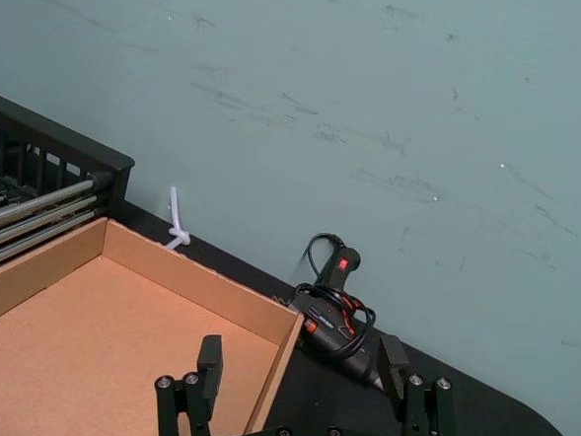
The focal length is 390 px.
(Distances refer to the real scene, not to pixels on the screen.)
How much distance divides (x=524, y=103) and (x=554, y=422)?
337mm

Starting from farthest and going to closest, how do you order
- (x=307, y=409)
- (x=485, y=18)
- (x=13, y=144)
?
(x=13, y=144) > (x=485, y=18) > (x=307, y=409)

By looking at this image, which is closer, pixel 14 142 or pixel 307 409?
pixel 307 409

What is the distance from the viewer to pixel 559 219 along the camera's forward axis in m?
0.347

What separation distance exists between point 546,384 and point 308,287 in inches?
10.81

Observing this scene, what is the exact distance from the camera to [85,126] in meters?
0.457

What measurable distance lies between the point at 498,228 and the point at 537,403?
20.5cm

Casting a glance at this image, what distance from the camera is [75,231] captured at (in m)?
0.316

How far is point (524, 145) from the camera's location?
0.338 meters

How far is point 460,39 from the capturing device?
0.328 metres

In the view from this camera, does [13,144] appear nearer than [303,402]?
No

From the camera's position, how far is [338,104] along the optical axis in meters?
0.371

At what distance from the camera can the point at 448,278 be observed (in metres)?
0.394

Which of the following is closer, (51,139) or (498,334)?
(51,139)

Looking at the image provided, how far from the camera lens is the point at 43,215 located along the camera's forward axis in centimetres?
28.2

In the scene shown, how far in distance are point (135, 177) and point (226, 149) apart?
125mm

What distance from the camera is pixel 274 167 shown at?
16.08 inches

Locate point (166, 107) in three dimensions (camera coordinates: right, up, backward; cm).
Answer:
(-13.4, 11.9, -42.0)

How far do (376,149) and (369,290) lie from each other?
153 millimetres

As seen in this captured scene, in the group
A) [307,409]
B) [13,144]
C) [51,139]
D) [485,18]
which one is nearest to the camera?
[307,409]

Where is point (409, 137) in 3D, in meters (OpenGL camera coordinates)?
(0.111, 0.075, -0.363)

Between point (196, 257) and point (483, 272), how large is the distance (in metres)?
0.294

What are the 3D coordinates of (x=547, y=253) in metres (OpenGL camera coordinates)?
(0.239, -0.033, -0.359)
